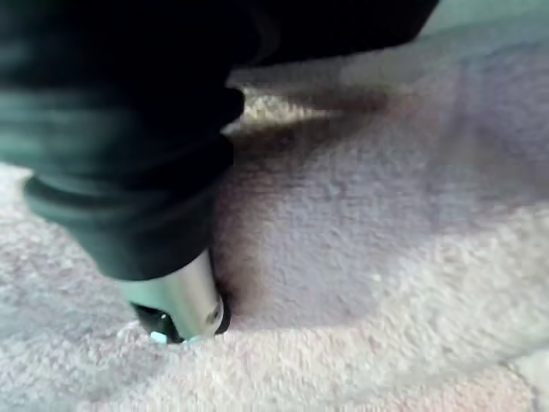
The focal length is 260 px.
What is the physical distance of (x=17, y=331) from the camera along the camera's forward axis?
0.100 meters

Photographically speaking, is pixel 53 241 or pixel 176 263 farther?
pixel 53 241

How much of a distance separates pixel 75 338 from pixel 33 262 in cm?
3.4

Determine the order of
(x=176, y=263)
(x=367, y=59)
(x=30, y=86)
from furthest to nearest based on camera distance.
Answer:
(x=367, y=59)
(x=176, y=263)
(x=30, y=86)

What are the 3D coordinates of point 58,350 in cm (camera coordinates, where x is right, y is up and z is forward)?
(-8.3, -5.4, 10.4)

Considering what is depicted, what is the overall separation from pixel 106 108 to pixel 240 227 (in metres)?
0.061

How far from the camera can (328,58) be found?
0.091 metres

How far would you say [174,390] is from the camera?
10.6cm

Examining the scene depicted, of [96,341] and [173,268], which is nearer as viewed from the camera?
[173,268]

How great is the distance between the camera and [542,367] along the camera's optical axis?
0.308 feet

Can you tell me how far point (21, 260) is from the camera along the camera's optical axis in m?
0.097

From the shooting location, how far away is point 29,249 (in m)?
0.097

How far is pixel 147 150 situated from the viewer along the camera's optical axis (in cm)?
4.7

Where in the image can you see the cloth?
(386, 284)

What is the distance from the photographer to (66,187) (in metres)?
0.050

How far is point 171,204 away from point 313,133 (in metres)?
0.055

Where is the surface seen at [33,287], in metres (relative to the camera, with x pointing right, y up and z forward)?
(-0.089, -0.027, 0.099)

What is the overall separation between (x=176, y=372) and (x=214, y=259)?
0.172 feet
